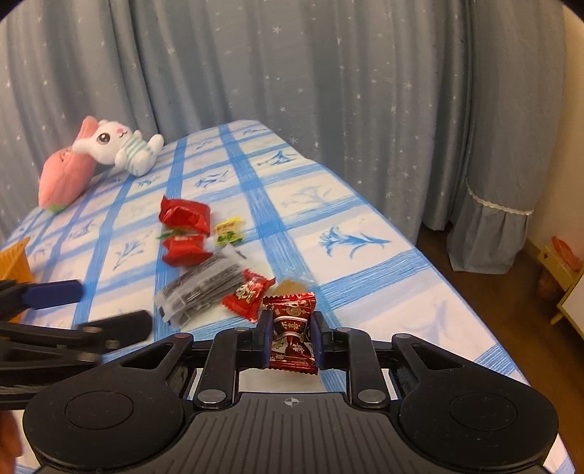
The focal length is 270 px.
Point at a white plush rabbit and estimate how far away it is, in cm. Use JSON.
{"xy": [120, 146], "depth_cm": 44.0}
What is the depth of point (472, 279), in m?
1.08
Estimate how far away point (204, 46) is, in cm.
58.5
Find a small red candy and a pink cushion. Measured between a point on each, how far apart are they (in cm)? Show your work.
Small red candy: at (248, 294), depth ≈ 20.1 cm
Pink cushion: at (64, 175), depth ≈ 42.1 cm
Gap across the image ≈ 49.9 cm
Depth gap = 42.1 - 20.1 = 22.0 cm
Total distance = √(gap across the image² + depth gap²) = √(49.9² + 22.0²) = 54.5 cm
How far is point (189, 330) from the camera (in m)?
0.20
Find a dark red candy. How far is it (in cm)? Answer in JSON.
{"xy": [292, 335], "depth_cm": 13.3}
